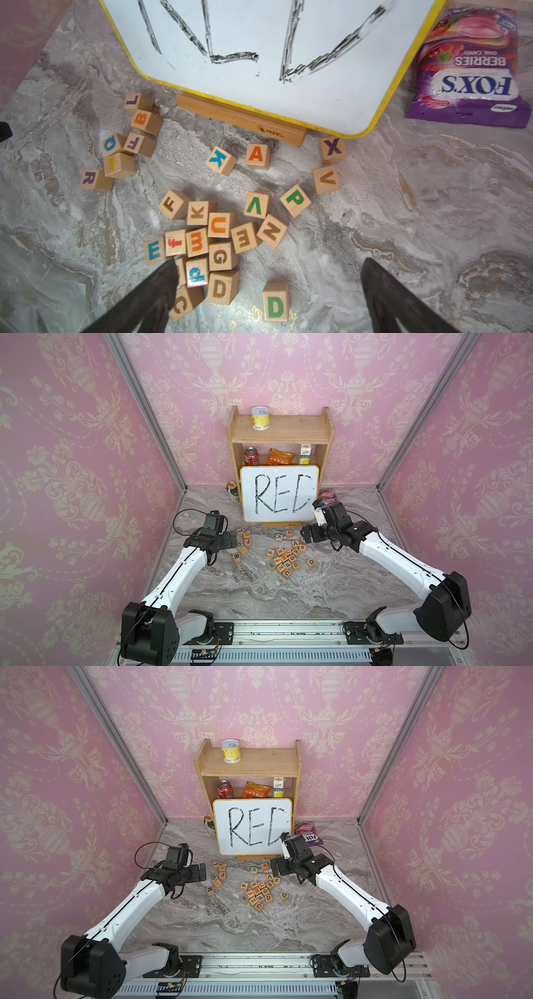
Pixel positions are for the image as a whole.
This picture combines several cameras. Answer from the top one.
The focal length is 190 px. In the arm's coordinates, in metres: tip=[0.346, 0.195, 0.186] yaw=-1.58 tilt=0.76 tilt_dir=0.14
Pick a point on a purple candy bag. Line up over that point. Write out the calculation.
Purple candy bag: at (467, 66)
Where the gripper would land: (285, 241)
Error right in the picture ~ 0.237 m
Error up in the picture ~ 0.200 m
Picture right, in the arm's axes = (cos(yaw), sin(yaw)) = (cos(-1.58), sin(-1.58)) = (-0.009, -1.000)
Picture up, in the arm's axes = (-sin(yaw), cos(yaw)) = (1.000, -0.009)
Move = error right * picture right + error up * picture up = 0.237 * (-0.009, -1.000) + 0.200 * (1.000, -0.009) = (0.198, -0.239) m
Target = tip + move = (0.346, 0.195) + (0.198, -0.239) = (0.544, -0.044) m
Length of the move = sqrt(0.198**2 + (-0.239)**2) = 0.310 m
Already lined up (within 0.02 m)? 0.310 >= 0.02, so no
